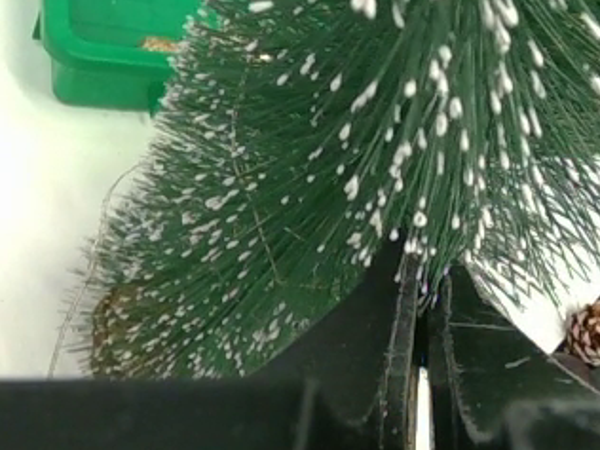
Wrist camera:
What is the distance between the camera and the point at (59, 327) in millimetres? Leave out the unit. 372
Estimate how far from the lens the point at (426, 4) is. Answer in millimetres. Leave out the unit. 112
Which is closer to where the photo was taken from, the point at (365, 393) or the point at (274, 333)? point at (365, 393)
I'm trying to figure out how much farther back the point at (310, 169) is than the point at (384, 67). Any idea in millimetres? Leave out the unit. 26
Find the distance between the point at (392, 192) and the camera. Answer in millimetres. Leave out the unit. 137
